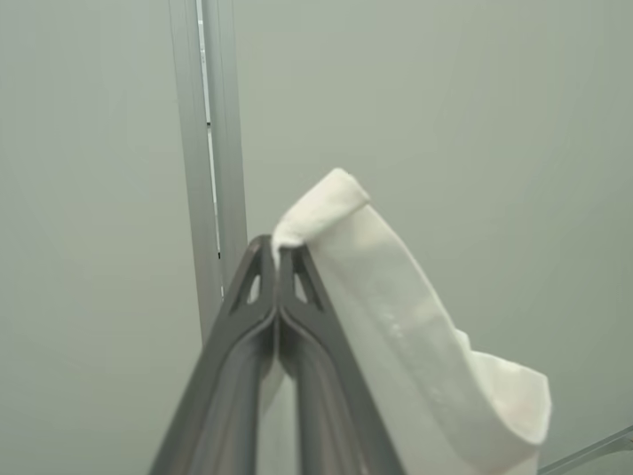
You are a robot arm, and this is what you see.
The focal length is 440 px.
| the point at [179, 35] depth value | 471 mm |
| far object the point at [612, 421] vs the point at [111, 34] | The point at [612, 421] |
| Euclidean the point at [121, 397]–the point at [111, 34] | 436 mm |
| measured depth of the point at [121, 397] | 527 mm |
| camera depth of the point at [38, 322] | 464 mm |
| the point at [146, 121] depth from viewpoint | 475 mm |
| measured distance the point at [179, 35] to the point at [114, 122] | 124 mm |
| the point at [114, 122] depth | 460 mm |
